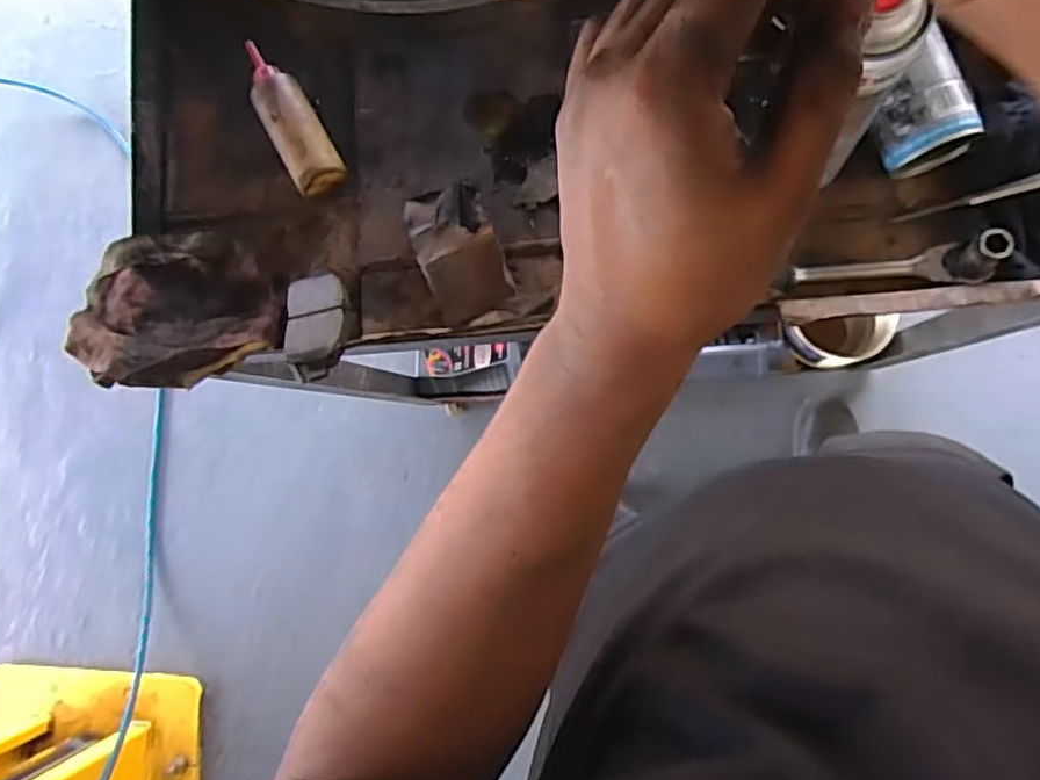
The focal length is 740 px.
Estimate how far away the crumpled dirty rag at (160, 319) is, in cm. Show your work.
Edge pixels: (71, 316), (281, 315)
Actual size: about 18.1 cm
Size in the image = sqrt((281 - 71)^2 + (316 - 315)^2) = 210 px
Depth = focal length * actual size / size in the image = 740 * 18.1 / 210 = 63.8 cm
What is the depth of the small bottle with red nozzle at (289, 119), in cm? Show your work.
Edge pixels: (246, 42), (329, 192)
Actual size: about 14.8 cm
Size in the image = sqrt((329 - 246)^2 + (192 - 42)^2) = 171 px
Depth = focal length * actual size / size in the image = 740 * 14.8 / 171 = 64.0 cm
